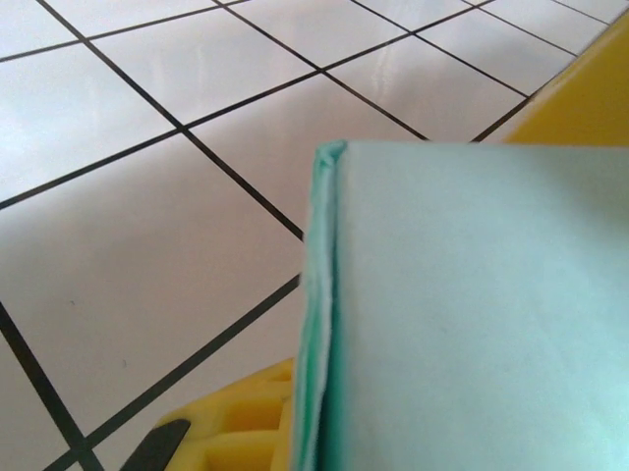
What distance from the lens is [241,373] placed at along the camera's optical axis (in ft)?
0.412

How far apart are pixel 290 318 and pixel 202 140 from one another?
0.334ft

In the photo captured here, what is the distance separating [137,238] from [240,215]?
0.041m

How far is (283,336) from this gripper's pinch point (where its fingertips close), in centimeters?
4.3

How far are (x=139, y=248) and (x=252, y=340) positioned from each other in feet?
0.188

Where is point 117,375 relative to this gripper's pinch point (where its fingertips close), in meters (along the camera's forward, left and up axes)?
(0.026, 0.062, -0.009)

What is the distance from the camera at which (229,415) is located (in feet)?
0.217

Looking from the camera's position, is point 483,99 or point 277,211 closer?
point 277,211

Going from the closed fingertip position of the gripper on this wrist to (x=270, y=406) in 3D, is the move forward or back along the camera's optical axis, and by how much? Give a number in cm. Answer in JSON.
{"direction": "back", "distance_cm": 2.2}

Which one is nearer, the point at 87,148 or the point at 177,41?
the point at 87,148

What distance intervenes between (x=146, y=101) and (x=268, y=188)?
86mm

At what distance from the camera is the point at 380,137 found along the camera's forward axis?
209 millimetres

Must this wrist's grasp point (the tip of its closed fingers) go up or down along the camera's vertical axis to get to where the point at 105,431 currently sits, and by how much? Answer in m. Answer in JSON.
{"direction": "down", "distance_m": 0.021}

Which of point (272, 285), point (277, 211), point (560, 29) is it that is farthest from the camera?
point (560, 29)

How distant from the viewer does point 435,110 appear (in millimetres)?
234

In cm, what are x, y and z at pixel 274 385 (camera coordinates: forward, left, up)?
(7.7, 0.8, -2.9)

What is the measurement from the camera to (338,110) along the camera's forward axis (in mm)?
219

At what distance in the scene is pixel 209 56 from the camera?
235 mm

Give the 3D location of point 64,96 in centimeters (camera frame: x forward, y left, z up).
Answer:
(19.5, 12.6, 7.1)

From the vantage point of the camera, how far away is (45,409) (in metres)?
0.112

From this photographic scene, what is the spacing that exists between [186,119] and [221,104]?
0.87 inches

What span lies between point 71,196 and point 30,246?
2.6 centimetres

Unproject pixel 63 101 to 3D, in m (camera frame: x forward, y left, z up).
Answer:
(0.192, 0.124, 0.068)

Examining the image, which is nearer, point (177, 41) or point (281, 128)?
point (281, 128)

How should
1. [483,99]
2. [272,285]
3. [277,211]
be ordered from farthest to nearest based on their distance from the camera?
[483,99], [277,211], [272,285]

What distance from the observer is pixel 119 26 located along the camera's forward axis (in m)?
0.241

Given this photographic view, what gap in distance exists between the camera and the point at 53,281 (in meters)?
0.135
